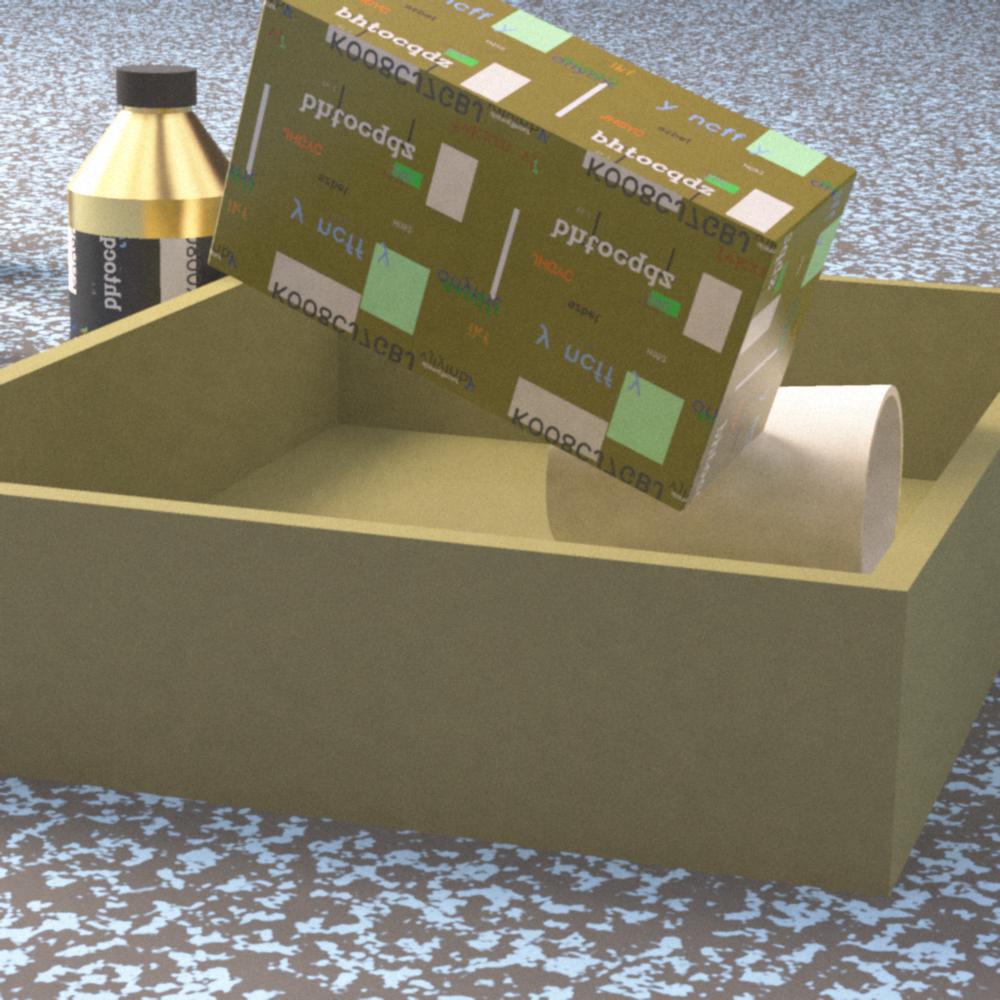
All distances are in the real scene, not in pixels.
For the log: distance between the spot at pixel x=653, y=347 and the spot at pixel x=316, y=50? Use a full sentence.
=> The spot at pixel x=653, y=347 and the spot at pixel x=316, y=50 are 12.9 cm apart.
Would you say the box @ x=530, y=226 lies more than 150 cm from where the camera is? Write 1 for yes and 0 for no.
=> 0
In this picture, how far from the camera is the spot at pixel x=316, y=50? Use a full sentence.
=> The spot at pixel x=316, y=50 lies at roughly 78.9 cm from the camera.
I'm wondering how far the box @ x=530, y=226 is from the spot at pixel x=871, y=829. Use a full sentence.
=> In the real scene, the spot at pixel x=871, y=829 and the box @ x=530, y=226 are separated by 21.8 cm, point to point.
